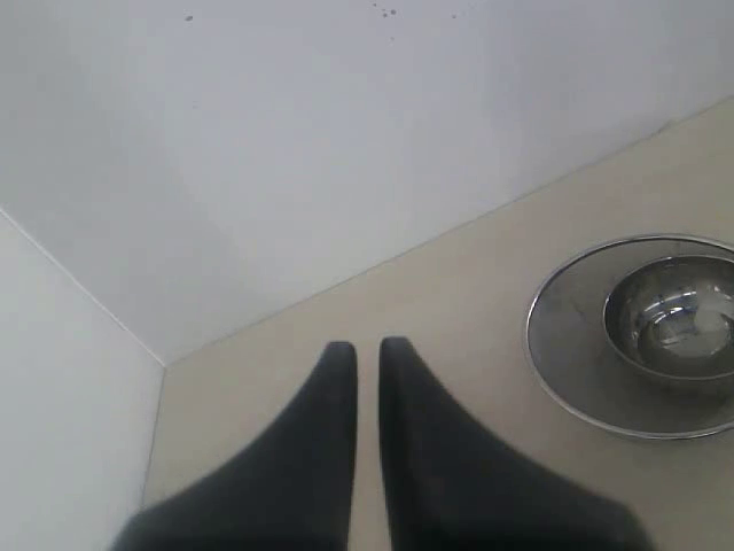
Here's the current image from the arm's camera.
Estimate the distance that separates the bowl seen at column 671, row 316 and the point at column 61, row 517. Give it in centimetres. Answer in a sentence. The point at column 61, row 517 lies at a distance from the bowl seen at column 671, row 316 of about 61 cm.
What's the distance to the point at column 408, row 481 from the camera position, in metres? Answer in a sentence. The point at column 408, row 481 lies at roughly 0.06 m from the camera.
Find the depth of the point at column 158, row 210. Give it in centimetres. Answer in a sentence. The camera is separated from the point at column 158, row 210 by 70 cm.
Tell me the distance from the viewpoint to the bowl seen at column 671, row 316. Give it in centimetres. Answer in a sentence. Along the camera's viewing axis, the bowl seen at column 671, row 316 is 50 cm out.
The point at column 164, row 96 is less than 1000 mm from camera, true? Yes.
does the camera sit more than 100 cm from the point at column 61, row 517 No.
